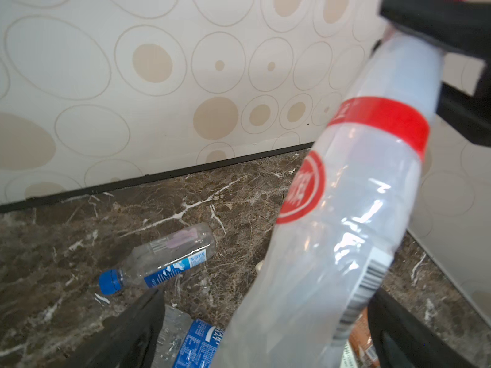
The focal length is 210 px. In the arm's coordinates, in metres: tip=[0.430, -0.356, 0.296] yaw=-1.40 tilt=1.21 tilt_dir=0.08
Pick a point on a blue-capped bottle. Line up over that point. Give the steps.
Blue-capped bottle: at (160, 261)
Where the gripper would land: (216, 359)
Error right in the picture ≈ -0.100 m
Error up in the picture ≈ 0.103 m
Picture right, in the arm's axes = (cos(yaw), sin(yaw)) = (cos(-1.40), sin(-1.40)) = (0.170, -0.985)
Picture up, in the arm's axes = (-sin(yaw), cos(yaw)) = (0.985, 0.170)
Move = error right · picture right + error up · picture up = -0.100 · (0.170, -0.985) + 0.103 · (0.985, 0.170) = (0.084, 0.116) m
Target = tip + move = (0.430, -0.356) + (0.084, 0.116) = (0.514, -0.240) m
Length of the move = √(0.084² + 0.116²) = 0.143 m
Lined up before moving (within 0.02 m)? 0.143 ≥ 0.02, so no
